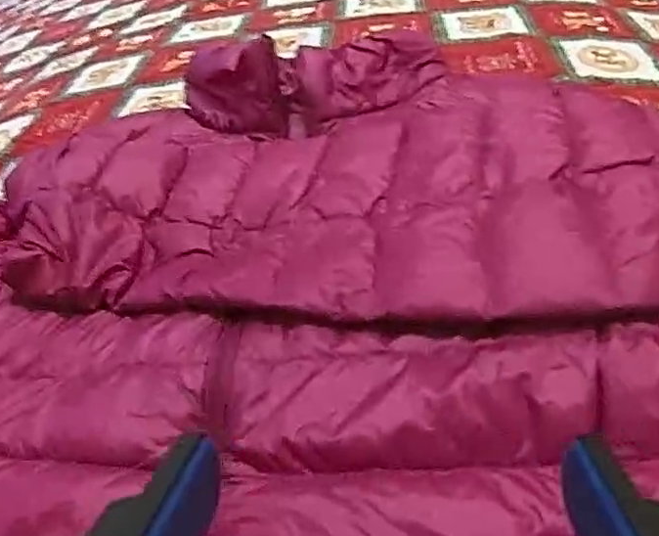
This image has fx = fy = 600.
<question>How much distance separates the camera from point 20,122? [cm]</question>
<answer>Maybe 51.4 centimetres.</answer>
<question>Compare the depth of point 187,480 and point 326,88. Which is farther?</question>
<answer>Point 326,88 is more distant.</answer>
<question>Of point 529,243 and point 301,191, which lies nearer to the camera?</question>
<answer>Should be point 529,243.</answer>
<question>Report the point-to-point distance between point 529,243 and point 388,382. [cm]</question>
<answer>My estimate is 7.4 centimetres.</answer>
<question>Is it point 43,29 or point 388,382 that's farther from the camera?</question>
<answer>I'd go with point 43,29.</answer>
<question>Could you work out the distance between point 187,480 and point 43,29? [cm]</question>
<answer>Best guess: 90.5 centimetres.</answer>
